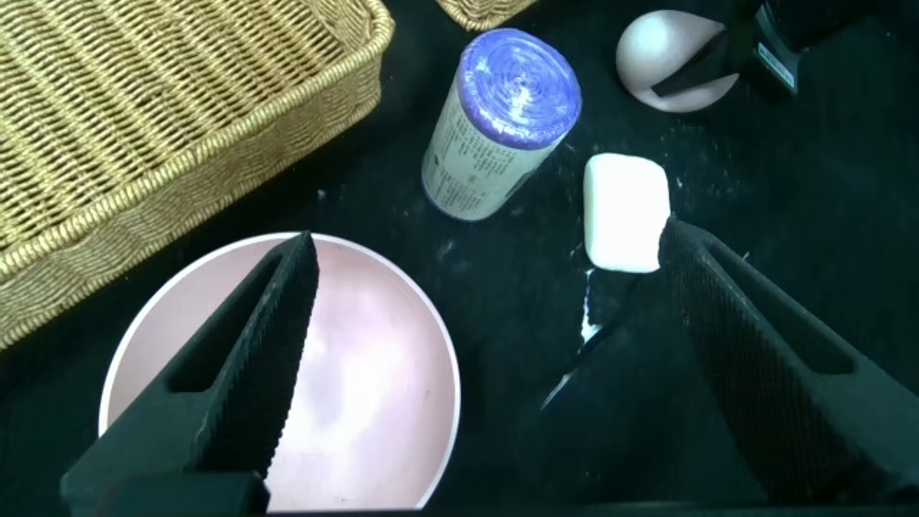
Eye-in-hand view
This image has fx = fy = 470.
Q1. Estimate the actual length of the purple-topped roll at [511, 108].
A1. It comes to about 119 mm.

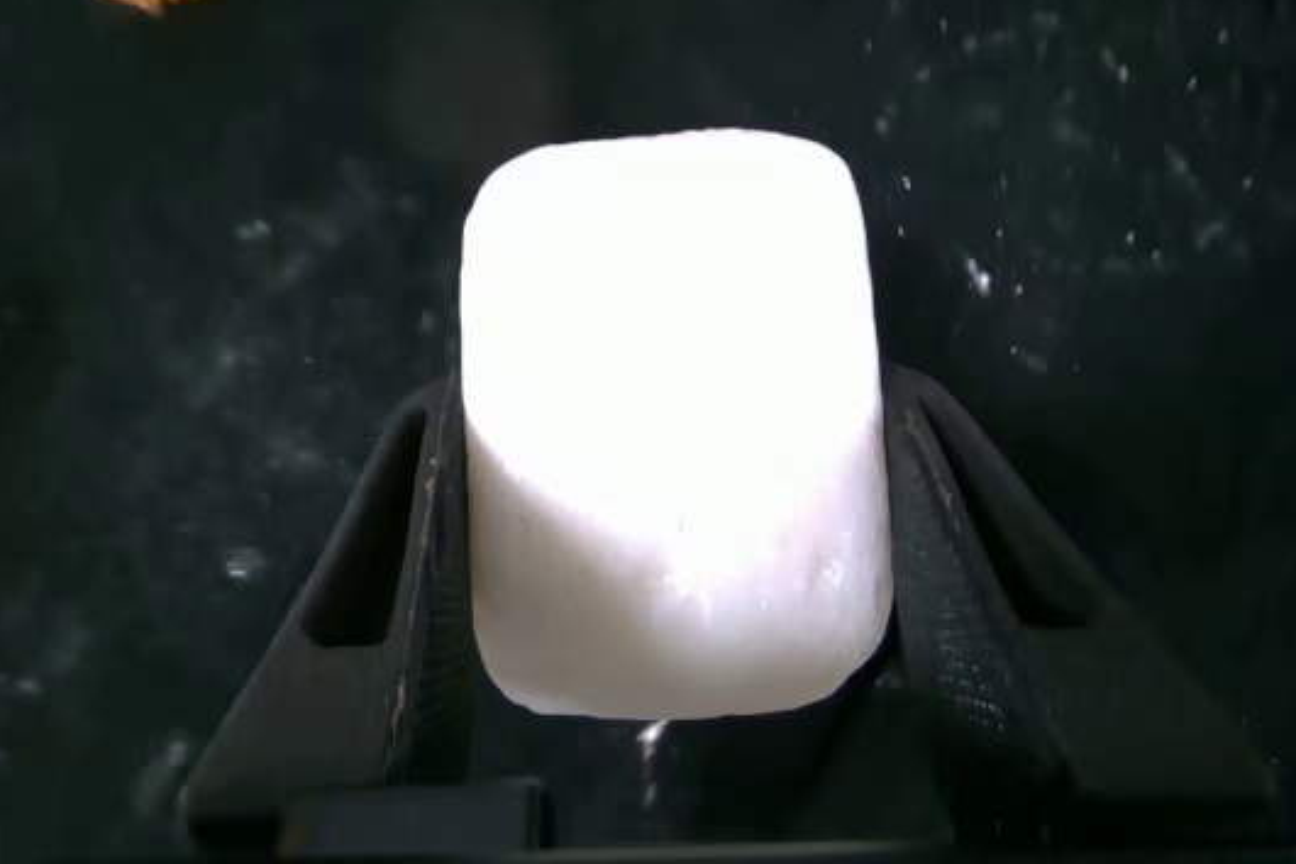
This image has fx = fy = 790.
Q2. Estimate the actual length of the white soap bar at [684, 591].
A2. It comes to about 89 mm.

